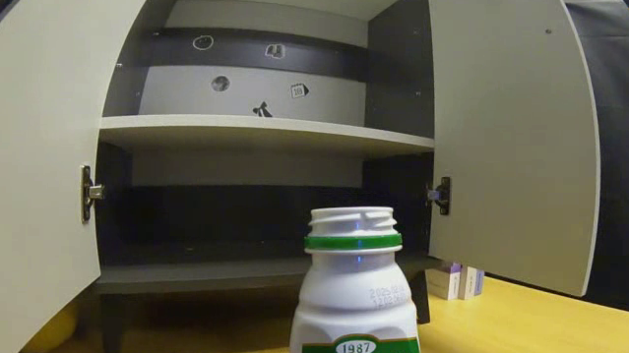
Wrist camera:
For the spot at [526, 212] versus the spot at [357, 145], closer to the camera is the spot at [526, 212].
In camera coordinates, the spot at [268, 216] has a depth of 0.63 m.
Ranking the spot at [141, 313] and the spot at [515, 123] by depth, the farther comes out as the spot at [141, 313].
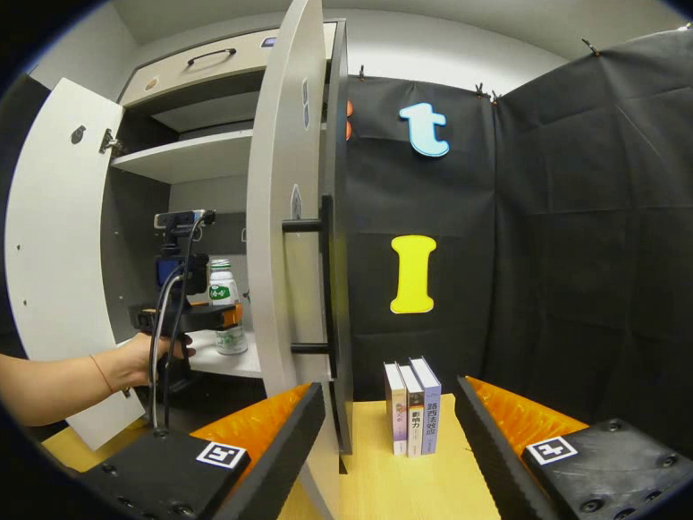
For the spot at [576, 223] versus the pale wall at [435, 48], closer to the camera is the spot at [576, 223].
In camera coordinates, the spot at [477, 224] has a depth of 1.04 m.
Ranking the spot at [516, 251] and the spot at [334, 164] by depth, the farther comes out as the spot at [516, 251].
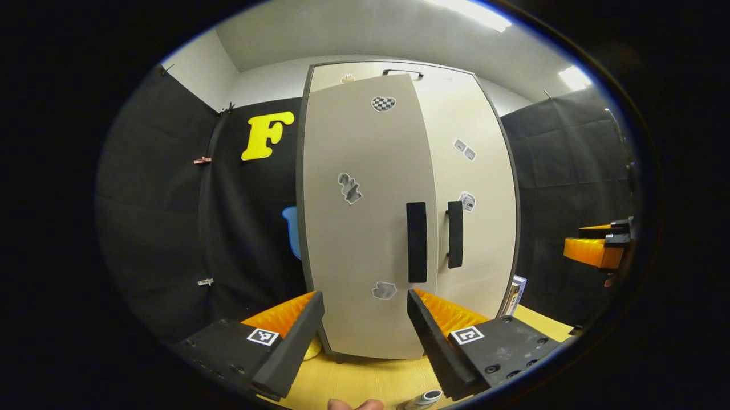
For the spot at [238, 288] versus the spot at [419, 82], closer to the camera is the spot at [419, 82].
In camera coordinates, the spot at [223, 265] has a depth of 0.72 m.
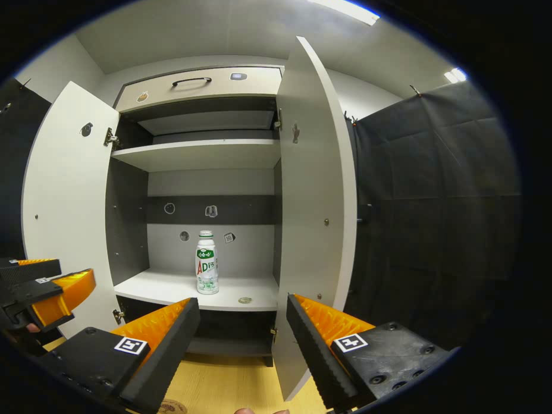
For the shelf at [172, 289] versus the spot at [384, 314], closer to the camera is the shelf at [172, 289].
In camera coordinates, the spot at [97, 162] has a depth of 0.30 m.
